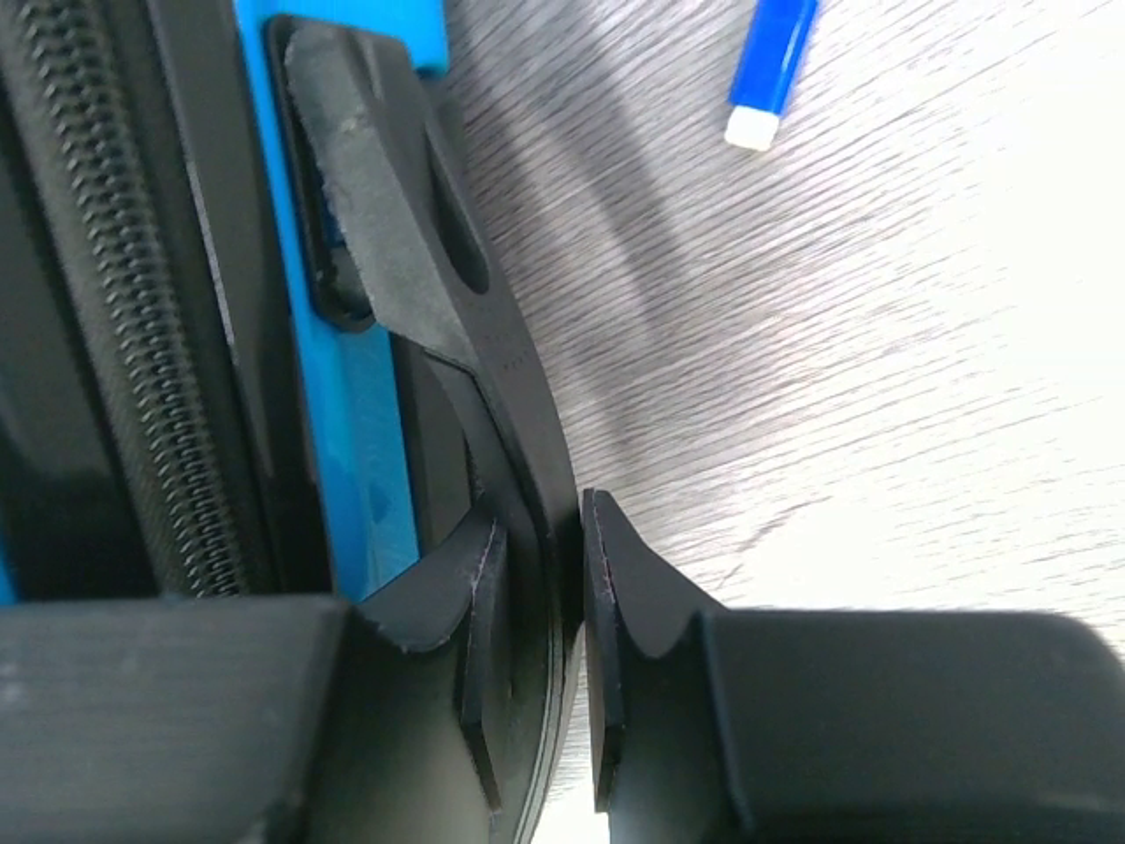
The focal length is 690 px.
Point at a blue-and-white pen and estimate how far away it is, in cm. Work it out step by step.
Location: (772, 72)
Edge pixels: (739, 61), (794, 79)
Apparent size = sqrt((794 - 739)**2 + (79 - 61)**2) = 58 px
Physical size ~ 1.2 cm
Depth = focal length * physical size / apparent size = 690 * 1.2 / 58 = 14.3 cm
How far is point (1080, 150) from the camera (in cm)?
13.9
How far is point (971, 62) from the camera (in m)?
0.14
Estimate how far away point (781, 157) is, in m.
0.16
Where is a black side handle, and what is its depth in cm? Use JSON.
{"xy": [424, 264], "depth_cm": 9.8}
